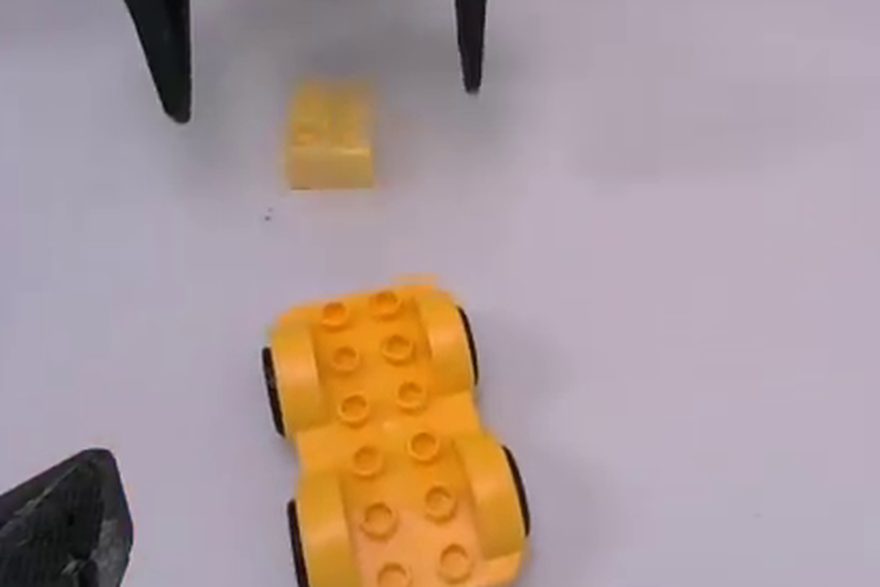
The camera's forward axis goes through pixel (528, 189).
<question>I need the 3D location of the yellow vehicle in the camera's coordinate frame (x right, y down, z forward). What is it in inches?</question>
<answer>(-1.2, 3.4, 8.6)</answer>
